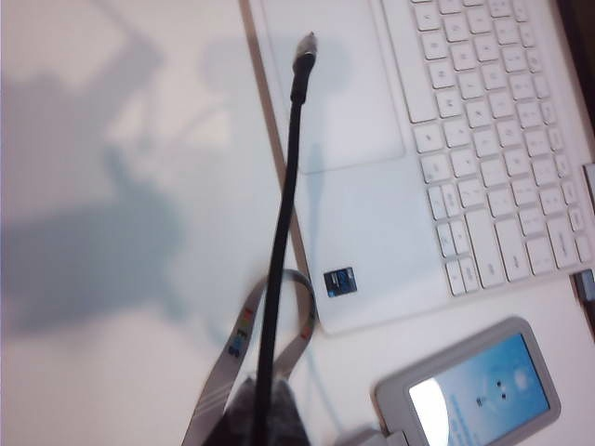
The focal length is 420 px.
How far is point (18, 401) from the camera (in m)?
0.214
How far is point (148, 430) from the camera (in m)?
0.223
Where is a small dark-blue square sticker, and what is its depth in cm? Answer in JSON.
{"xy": [340, 281], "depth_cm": 24.6}
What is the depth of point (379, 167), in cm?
25.9
